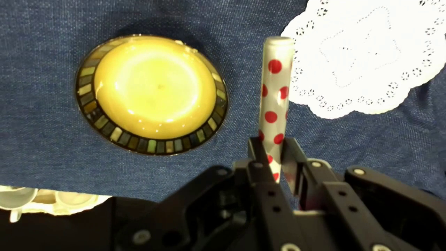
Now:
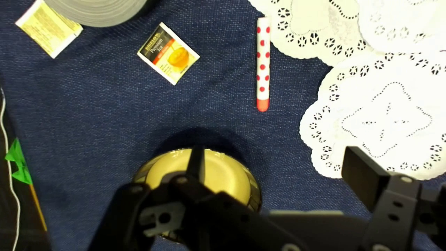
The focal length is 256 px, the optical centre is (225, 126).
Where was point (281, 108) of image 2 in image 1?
[266, 13]
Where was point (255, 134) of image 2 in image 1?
[231, 39]
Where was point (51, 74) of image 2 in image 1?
out of view
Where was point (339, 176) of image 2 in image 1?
[301, 102]
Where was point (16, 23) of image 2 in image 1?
out of view
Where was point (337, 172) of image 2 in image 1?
[301, 97]
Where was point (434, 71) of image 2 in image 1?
[421, 2]
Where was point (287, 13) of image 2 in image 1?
out of view
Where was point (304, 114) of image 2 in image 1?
[287, 26]
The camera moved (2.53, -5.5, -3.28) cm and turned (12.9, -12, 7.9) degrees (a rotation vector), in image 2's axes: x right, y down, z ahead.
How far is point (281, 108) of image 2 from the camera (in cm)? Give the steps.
Same point in image 1: (266, 13)
Lens distortion: small
Without the rotation = (266, 13) rotated by (-12.9, 12, -7.9) degrees = (306, 65)
Disparity in y = 65 - 108 = -43 px
Pixels from centre = 65 - 126 = -61 px
Depth = (focal length * move down - pixels from centre * move ahead) / disparity = (256 * (-5.5) - (-61) * (-3.28)) / (-43) = (-1408 - 200.08) / (-43) = -1608.08 / (-43) = 37.4 cm
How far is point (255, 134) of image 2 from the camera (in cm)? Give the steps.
Same point in image 1: (231, 39)
Lens distortion: small
Without the rotation = (231, 39) rotated by (-12.9, 12, -7.9) degrees = (276, 95)
Disparity in y = 95 - 134 = -39 px
Pixels from centre = 95 - 126 = -31 px
Depth = (focal length * move down - pixels from centre * move ahead) / disparity = (256 * (-5.5) - (-31) * (-3.28)) / (-39) = (-1408 - 101.68) / (-39) = -1509.68 / (-39) = 38.7 cm
